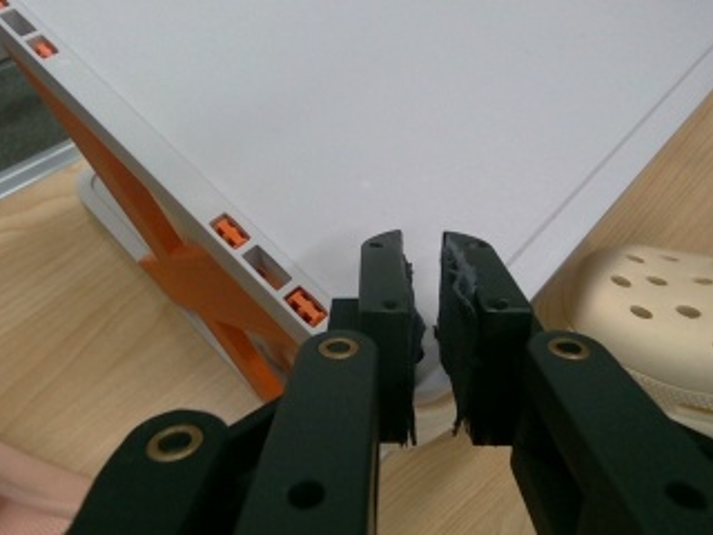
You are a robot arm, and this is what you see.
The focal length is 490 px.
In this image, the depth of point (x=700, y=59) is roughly 16.5 cm.
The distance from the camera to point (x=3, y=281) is 28.6 cm.
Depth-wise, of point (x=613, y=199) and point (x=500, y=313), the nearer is point (x=500, y=313).
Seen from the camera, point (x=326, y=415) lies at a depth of 6.1 cm.
